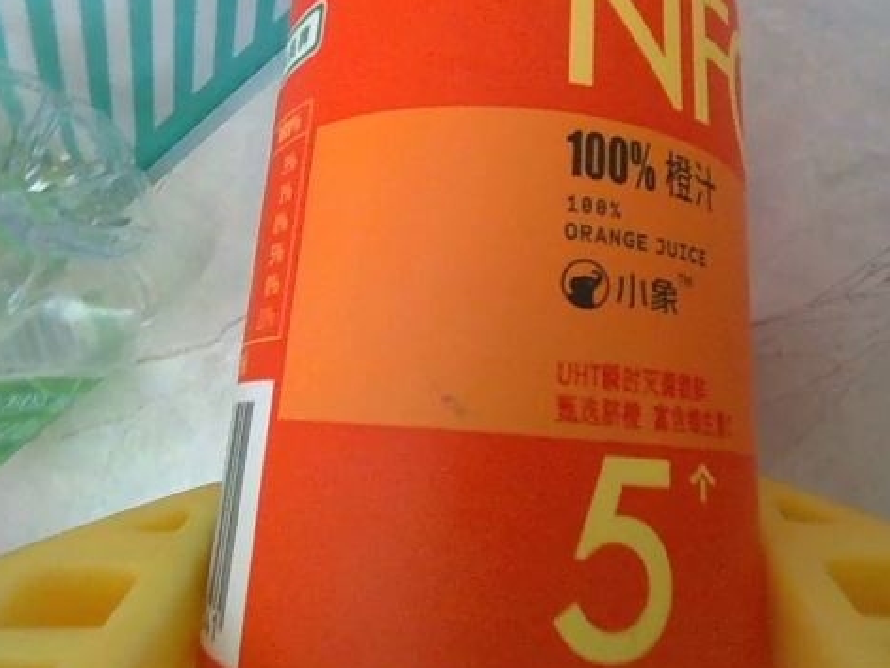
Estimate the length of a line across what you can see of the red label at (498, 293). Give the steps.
Actual span ~ 5.2 cm
Edge pixels: (251, 293), (747, 293)
Span in pixels = 747 - 251 = 496 px
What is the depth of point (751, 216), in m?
0.11
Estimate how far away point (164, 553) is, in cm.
7.2
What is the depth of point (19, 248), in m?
0.12
